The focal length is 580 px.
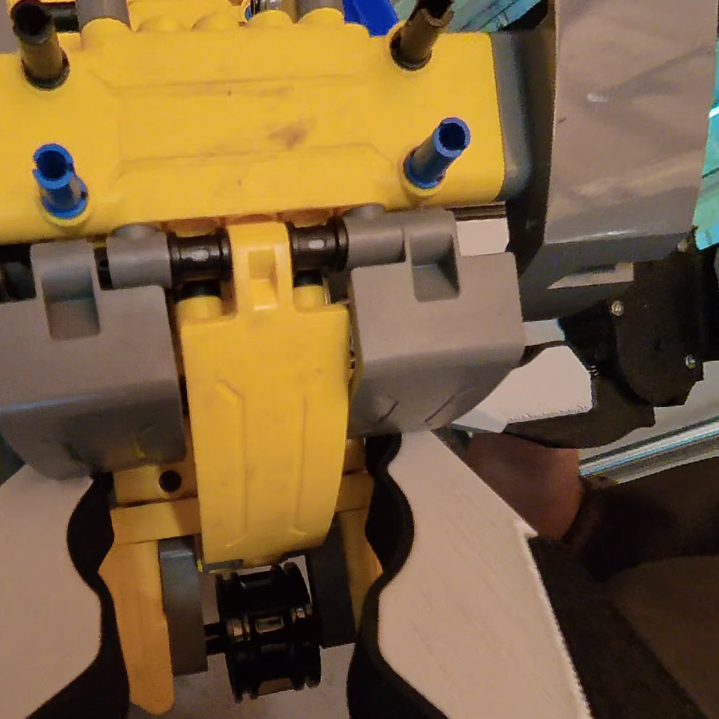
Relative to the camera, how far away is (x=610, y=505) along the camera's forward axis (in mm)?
393

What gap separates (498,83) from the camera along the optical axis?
0.304 feet

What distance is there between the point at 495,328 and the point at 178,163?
4.8 centimetres

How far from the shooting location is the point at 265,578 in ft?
0.376

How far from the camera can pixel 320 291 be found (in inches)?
3.36

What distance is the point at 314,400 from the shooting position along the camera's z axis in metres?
0.086

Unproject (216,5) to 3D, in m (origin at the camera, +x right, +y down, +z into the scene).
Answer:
(-0.025, -0.056, 0.102)

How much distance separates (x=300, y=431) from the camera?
0.088 meters

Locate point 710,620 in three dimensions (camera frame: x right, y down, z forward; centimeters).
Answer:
(17.6, 13.9, 31.9)

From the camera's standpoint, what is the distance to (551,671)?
0.071 m

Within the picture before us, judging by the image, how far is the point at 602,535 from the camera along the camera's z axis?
383 millimetres

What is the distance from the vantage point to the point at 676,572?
34.5cm

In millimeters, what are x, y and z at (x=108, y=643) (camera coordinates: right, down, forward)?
(-32, 36, 63)
